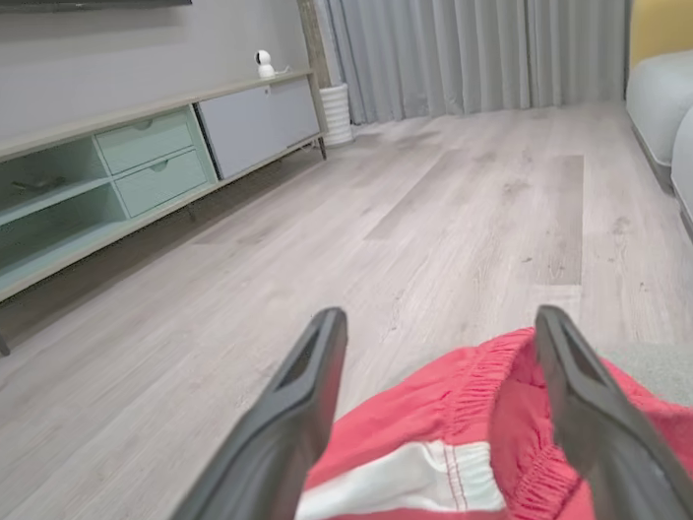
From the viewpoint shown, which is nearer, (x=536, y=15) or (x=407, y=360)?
(x=407, y=360)

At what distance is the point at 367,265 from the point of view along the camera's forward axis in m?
1.490

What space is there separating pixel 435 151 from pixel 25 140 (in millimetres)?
1773

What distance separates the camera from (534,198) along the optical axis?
1.690m

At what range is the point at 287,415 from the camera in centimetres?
7.9

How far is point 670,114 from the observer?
1346 millimetres

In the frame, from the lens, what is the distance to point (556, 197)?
1.660 meters

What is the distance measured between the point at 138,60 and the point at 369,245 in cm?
140.7

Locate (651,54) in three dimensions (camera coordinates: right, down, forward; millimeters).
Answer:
(1513, -1042, 2206)

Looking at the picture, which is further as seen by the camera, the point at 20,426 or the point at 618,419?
the point at 20,426

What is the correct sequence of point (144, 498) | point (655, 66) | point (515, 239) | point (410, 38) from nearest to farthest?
1. point (144, 498)
2. point (515, 239)
3. point (655, 66)
4. point (410, 38)

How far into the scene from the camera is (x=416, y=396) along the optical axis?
0.177m

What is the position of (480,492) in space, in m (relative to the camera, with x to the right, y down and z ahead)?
(0.042, 0.073, 0.143)

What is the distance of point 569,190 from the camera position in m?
1.686

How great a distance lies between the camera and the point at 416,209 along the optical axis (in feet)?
6.071

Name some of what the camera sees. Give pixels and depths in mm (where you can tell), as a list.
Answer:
- elastic band (532, 478)
- wooden floor (399, 203): 1957 mm

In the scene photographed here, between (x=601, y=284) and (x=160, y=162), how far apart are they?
1.590 meters

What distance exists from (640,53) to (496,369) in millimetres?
2758
